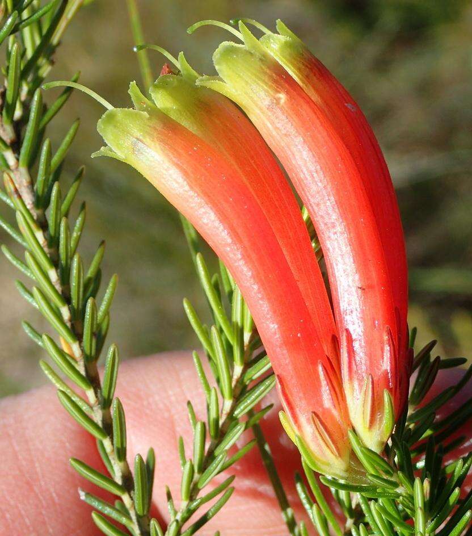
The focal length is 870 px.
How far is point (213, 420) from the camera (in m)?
0.061
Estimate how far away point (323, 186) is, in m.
0.054
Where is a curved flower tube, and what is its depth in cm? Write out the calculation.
Location: (333, 223)
Edge pixels: (241, 22), (397, 414)
Size in pixels = sqrt((397 - 241)^2 + (414 - 22)^2) = 422 px
True size ≈ 2.6 cm
Distance from the camera = focal length * true size / size in pixels = 870 * 2.6 / 422 = 5.4 cm
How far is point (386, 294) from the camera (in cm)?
5.4
